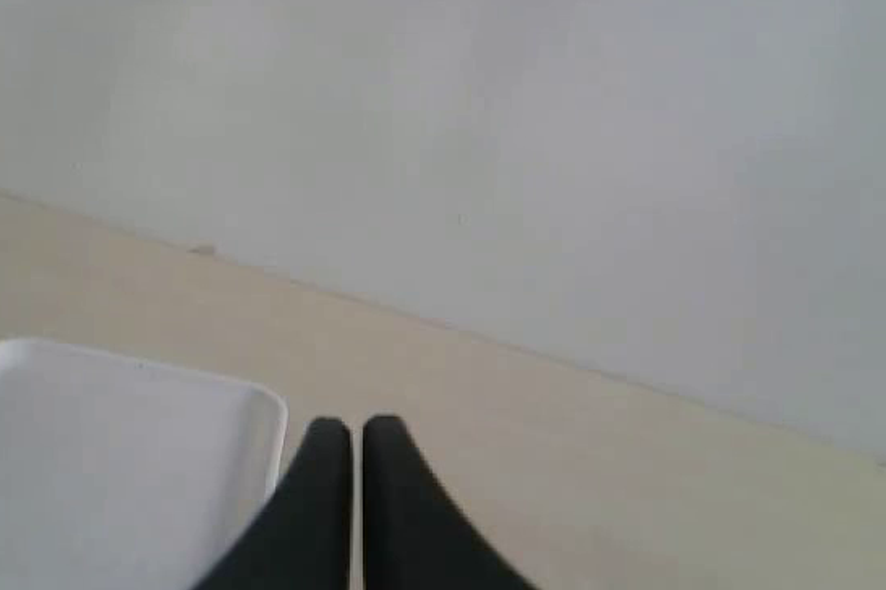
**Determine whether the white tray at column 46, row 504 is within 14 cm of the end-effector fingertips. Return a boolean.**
False

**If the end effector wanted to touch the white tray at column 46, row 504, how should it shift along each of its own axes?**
Left by 15.5 cm / down by 18.3 cm / forward by 23.3 cm

